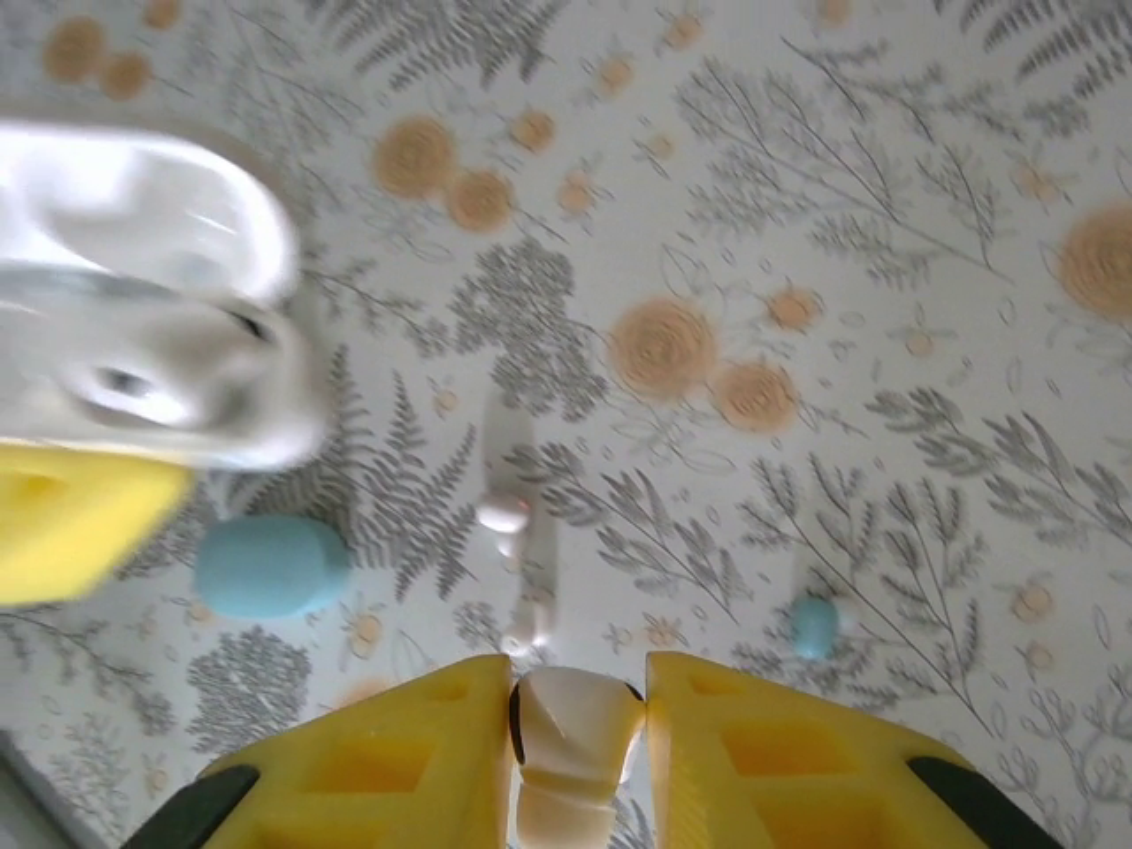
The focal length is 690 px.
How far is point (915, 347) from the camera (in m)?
0.262
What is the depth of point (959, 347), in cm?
25.9
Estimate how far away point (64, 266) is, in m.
0.084
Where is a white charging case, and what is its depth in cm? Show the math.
Pixel: (112, 204)
Opposite edges: (165, 122), (165, 458)
Span in the image = 458 − 122 = 336 px
Actual span ≈ 4.2 cm
Distance = focal length × actual span / span in the image = 690 × 4.2 / 336 = 8.6 cm
